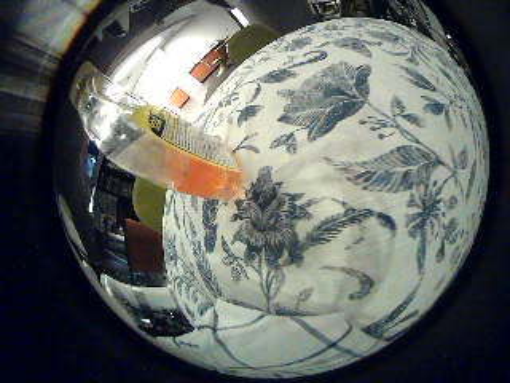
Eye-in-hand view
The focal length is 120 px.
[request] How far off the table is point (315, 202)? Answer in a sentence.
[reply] Its height is 0.0 inches.
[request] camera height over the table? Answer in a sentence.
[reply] The camera is at 3.5 inches.
